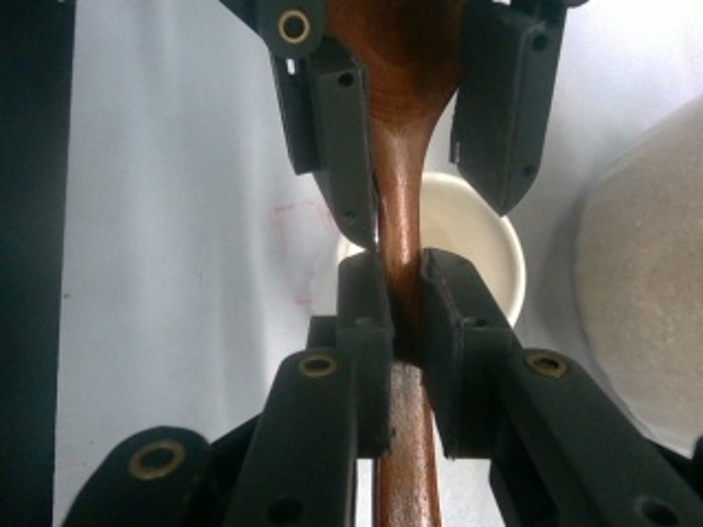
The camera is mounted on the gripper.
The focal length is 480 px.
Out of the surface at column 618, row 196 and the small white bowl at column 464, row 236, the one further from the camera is the surface at column 618, row 196.
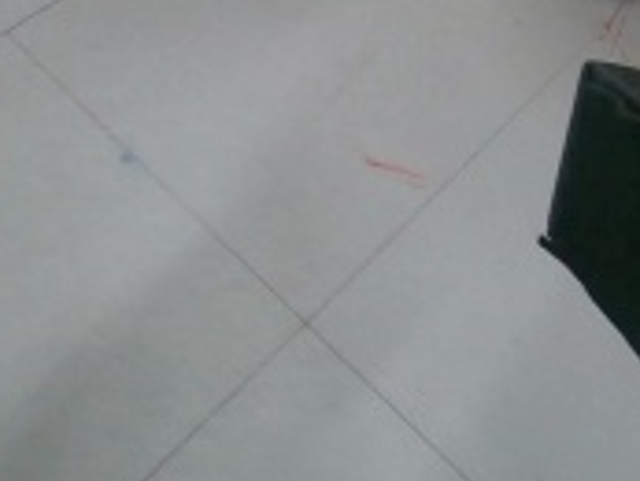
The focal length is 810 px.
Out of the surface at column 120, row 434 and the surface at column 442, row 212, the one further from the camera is the surface at column 442, row 212.
